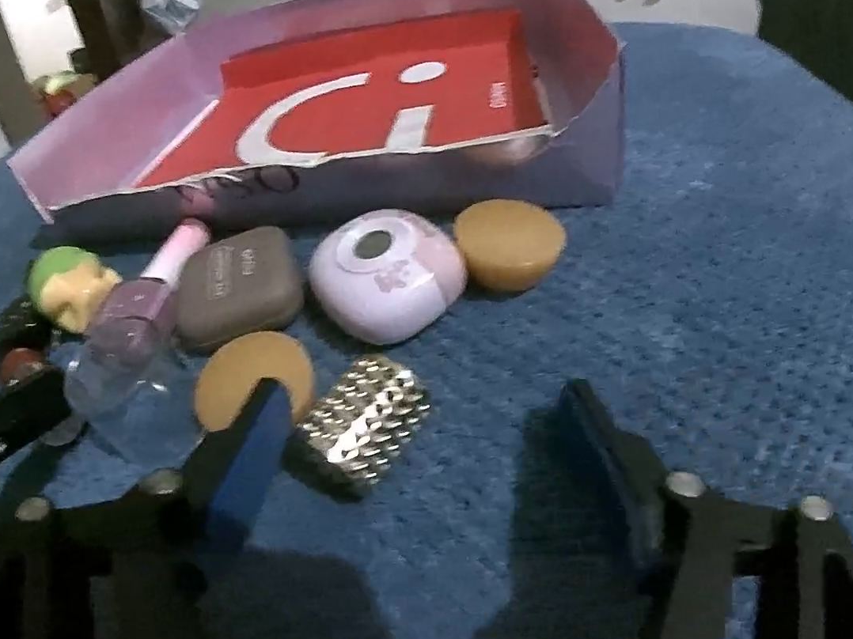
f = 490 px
What is the distance between the camera and the lilac case?
Answer:
5.6 inches
What does the lilac case measure across?
Answer:
1.8 inches
How wide does the hand have to open to take the studded gold cylinder?
Answer:
0.9 inches
Quick one: depth of the studded gold cylinder?
Answer:
4.3 inches
